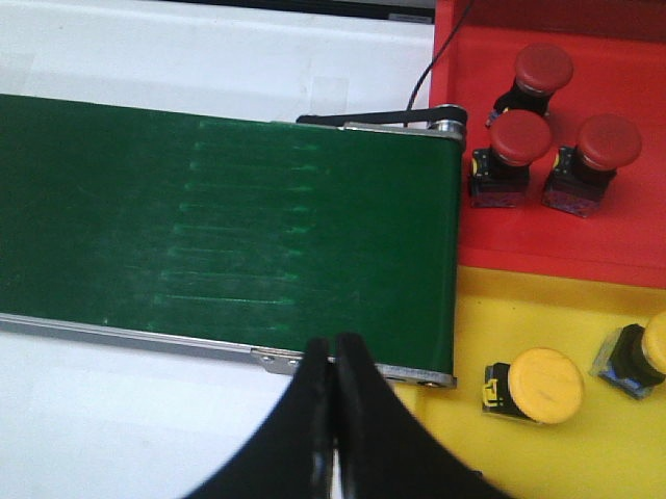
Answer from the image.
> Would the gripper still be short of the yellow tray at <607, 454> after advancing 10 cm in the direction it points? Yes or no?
Yes
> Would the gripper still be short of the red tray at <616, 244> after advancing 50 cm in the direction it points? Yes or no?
No
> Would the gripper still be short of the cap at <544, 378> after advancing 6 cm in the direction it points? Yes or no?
Yes
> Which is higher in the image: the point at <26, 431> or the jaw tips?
The jaw tips
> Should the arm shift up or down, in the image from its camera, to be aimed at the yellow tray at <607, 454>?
Down
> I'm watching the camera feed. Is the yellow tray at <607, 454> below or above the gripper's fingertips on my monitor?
Below
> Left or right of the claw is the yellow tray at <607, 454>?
Right
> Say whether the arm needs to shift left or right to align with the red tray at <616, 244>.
Right
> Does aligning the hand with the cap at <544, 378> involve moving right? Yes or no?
Yes
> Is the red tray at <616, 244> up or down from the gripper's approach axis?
Down
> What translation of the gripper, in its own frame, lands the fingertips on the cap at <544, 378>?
Right: 10.6 cm, down: 9.0 cm, forward: 12.5 cm
